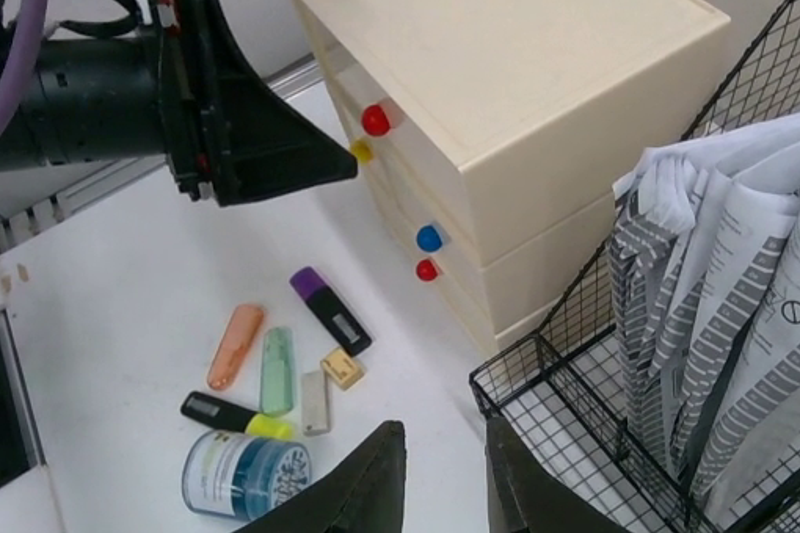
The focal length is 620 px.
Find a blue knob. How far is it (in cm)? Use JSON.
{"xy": [427, 239], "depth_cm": 43.2}
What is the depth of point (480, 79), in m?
0.327
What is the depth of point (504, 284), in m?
0.390
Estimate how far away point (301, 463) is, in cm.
47.1
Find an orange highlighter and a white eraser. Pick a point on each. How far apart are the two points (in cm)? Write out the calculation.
Orange highlighter: at (247, 320), depth ≈ 56.0 cm
White eraser: at (316, 419), depth ≈ 50.5 cm
Difference across the image ≈ 11.3 cm
Depth difference = 56.0 - 50.5 = 5.5 cm
Straight-line distance = √(difference across the image² + depth difference²) = √(11.3² + 5.5²) = 12.6 cm
